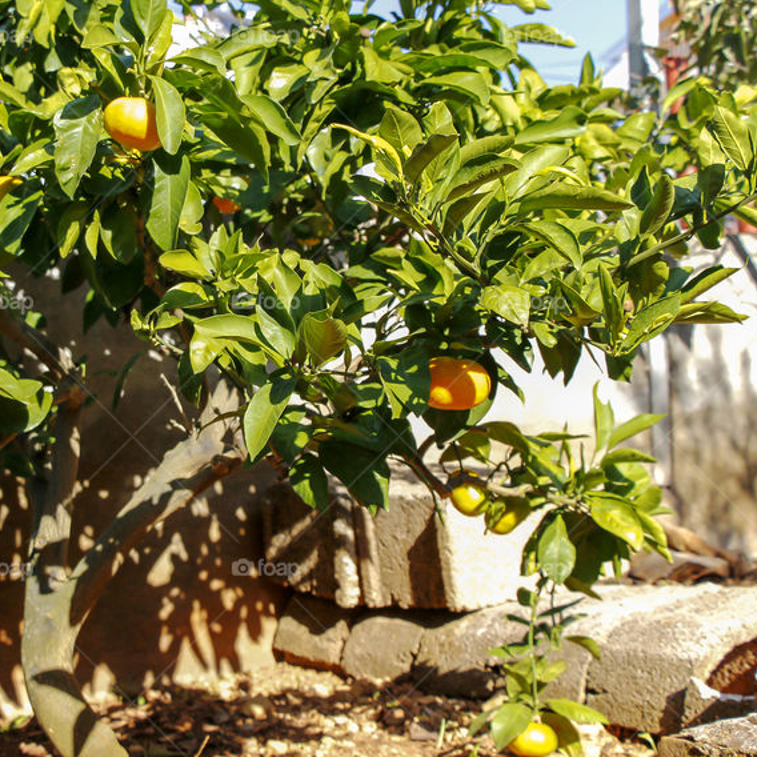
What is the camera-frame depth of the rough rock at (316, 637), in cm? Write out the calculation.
Edges: (278, 619), (347, 637)
True span across the line of sight: about 24.7 cm
Span in pixels = sqrt((347 - 278)^2 + (637 - 619)^2) = 71 px
Focal length: about 1010 px
Depth = focal length * true span / span in pixels = 1010 * 24.7 / 71 = 351.4 cm
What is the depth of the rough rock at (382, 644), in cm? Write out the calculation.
Edges: (343, 648), (418, 648)
True span across the line of sight: about 24.7 cm
Span in pixels = 418 - 343 = 75 px
Depth = focal length * true span / span in pixels = 1010 * 24.7 / 75 = 332.6 cm
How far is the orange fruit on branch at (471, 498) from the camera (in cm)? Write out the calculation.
Edges: (448, 498), (488, 498)
True span across the line of sight: about 8.7 cm
Span in pixels = 488 - 448 = 40 px
Depth = focal length * true span / span in pixels = 1010 * 8.7 / 40 = 219.7 cm
